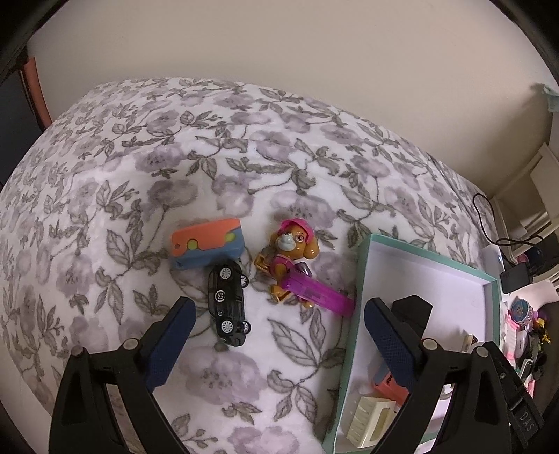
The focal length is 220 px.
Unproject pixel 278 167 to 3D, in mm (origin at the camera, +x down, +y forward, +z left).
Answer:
(-92, 262, 1)

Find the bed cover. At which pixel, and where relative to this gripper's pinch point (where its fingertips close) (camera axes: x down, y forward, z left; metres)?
[174,139], offset (-0.186, 0.140, 0.157)

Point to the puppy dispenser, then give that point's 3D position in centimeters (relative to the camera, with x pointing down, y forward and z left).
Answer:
[297, 269], at (2.5, 18.7, -1.7)

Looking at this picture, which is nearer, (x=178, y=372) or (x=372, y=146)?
(x=178, y=372)

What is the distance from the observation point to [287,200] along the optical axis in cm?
24.6

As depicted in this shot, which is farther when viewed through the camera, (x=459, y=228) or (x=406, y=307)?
(x=459, y=228)

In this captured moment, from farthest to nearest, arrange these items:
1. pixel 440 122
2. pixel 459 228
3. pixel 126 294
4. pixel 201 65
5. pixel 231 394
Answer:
pixel 201 65 > pixel 440 122 > pixel 459 228 > pixel 126 294 > pixel 231 394

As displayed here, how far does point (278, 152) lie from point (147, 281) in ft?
0.72

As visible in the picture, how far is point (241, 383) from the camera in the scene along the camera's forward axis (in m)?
0.16

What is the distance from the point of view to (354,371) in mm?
170

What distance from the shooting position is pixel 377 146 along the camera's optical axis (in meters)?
0.33

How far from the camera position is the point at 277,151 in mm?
268

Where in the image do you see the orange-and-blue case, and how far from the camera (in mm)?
(207,247), 188 mm

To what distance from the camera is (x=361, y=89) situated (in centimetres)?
33.6

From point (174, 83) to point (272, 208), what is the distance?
0.43 meters

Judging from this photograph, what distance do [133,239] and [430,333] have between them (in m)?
0.36

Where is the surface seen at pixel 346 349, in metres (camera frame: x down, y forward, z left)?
(0.106, 0.182, -0.065)

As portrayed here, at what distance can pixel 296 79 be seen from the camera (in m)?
0.36

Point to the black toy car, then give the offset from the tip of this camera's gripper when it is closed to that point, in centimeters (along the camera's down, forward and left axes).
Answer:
(228, 303), offset (1.5, 3.0, 3.9)

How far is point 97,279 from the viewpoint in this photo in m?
0.17

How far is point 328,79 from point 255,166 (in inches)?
11.00
